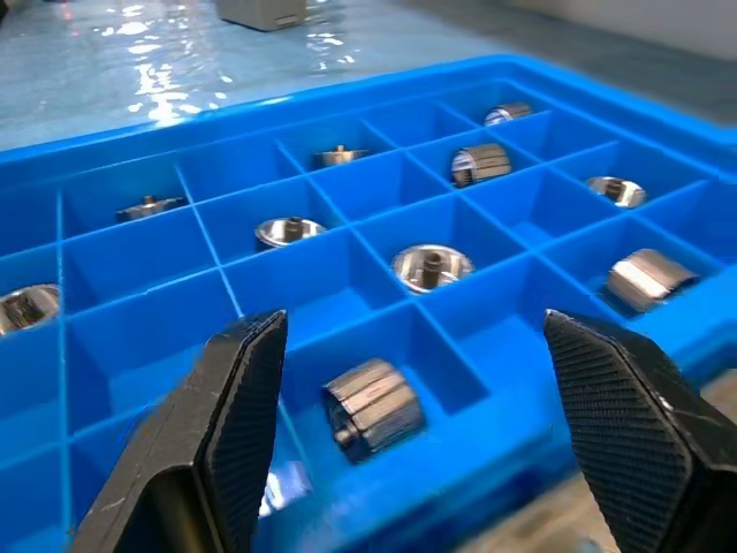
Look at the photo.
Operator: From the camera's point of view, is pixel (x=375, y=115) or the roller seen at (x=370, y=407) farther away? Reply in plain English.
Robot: Of the roller seen at (x=370, y=407) and pixel (x=375, y=115), the more distant from the viewpoint is pixel (x=375, y=115).
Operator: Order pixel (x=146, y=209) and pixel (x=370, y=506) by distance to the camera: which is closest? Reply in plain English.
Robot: Between pixel (x=370, y=506) and pixel (x=146, y=209), the nearer to the camera turns out to be pixel (x=370, y=506).
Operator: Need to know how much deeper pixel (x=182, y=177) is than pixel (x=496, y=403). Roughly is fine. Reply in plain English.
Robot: Relative to the camera, pixel (x=182, y=177) is deeper than pixel (x=496, y=403) by 116 millimetres.
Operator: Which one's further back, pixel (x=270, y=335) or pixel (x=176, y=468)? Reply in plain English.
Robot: For pixel (x=270, y=335) versus pixel (x=176, y=468), the deeper object is pixel (x=270, y=335).
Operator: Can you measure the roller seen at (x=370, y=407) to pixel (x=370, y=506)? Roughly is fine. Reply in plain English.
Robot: Between the roller seen at (x=370, y=407) and pixel (x=370, y=506), the distance is 44 millimetres.
